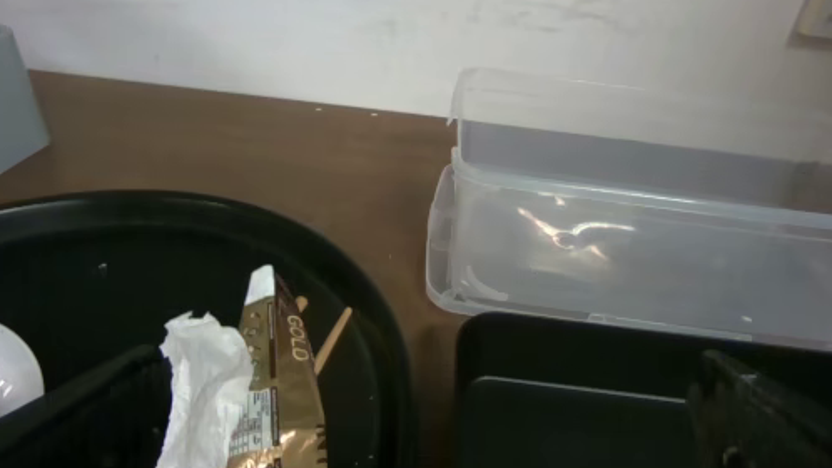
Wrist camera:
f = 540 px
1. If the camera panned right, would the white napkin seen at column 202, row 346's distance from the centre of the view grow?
Yes.
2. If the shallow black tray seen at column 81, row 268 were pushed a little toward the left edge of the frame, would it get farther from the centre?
Yes.
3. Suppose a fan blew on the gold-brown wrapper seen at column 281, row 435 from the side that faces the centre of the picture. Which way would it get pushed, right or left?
Left.
